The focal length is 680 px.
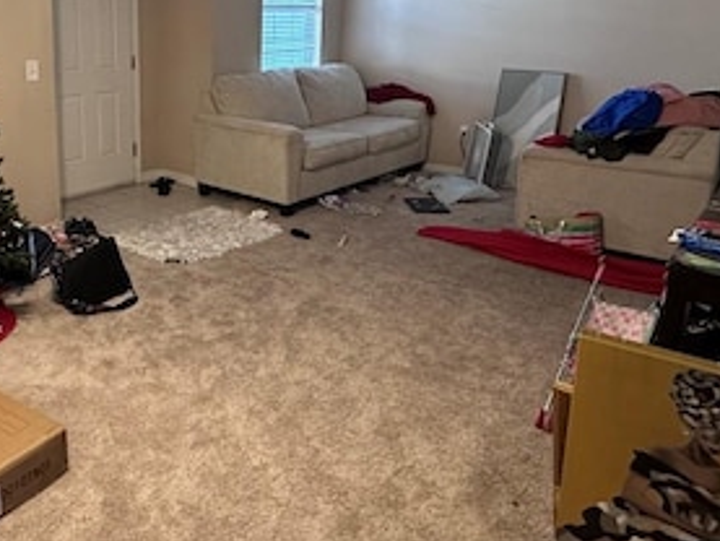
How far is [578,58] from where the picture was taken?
5494mm

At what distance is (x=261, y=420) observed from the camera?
2.49m

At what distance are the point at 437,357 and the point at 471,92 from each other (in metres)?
3.46

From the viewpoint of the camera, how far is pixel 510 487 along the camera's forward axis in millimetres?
2347

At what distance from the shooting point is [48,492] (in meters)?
1.99

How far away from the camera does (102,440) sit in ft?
7.35

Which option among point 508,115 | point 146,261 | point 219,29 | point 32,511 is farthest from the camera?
point 508,115

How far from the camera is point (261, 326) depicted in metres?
3.12

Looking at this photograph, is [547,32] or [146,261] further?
[547,32]

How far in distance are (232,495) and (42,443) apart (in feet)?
1.91

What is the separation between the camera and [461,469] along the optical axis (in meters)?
2.40

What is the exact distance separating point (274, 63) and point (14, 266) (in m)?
3.49

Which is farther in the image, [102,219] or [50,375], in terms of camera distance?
[102,219]

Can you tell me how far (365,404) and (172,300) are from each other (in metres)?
1.12

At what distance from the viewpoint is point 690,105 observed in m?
4.38

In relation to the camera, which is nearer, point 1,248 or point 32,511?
point 32,511

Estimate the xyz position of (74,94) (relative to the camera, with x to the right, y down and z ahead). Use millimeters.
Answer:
(-2037, -1241, 4457)

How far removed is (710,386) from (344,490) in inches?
39.7

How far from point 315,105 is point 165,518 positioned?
158 inches

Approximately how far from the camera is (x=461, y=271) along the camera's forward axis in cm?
398

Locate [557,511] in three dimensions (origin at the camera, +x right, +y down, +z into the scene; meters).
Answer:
(0.46, 0.59, 2.05)

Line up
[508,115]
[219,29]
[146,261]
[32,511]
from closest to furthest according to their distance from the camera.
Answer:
[32,511] → [146,261] → [219,29] → [508,115]

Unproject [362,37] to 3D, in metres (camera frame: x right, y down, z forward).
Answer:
(0.00, -2.16, 6.25)
